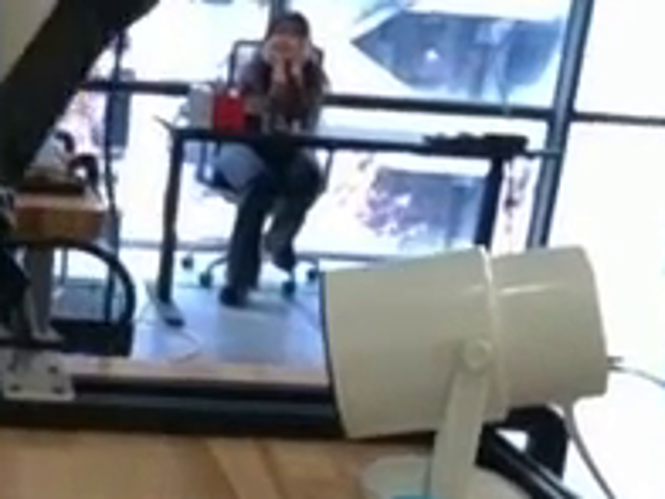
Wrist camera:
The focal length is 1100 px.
Q1. Give me the range from the camera to the spot at [615, 5]. (in m) Leave out the unit.
A1. 4.72

Q2. dist the spot at [381, 100] to the spot at [15, 317] (m)? Leave out the unit.
A2. 3.85

Q3. please estimate depth for the spot at [381, 100]
(in m) Leave out the unit.
A3. 4.59

Q4. Distance from camera to the spot at [646, 195] minus distance to the spot at [15, 317]: what is it (m)? Leave out the unit.
A4. 3.98

